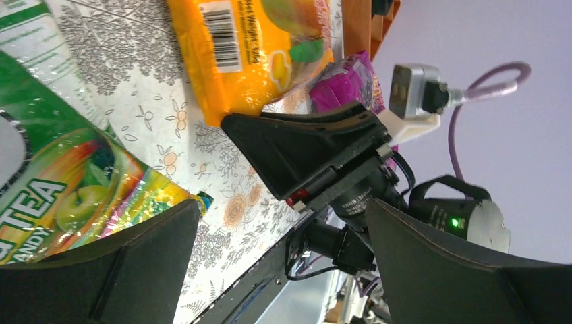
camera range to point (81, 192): 12.7 centimeters
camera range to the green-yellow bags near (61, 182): 12.0 centimeters
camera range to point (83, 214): 12.9 centimeters
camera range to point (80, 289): 6.3 centimeters
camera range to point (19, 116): 10.6 centimeters
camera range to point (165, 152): 23.2 centimeters
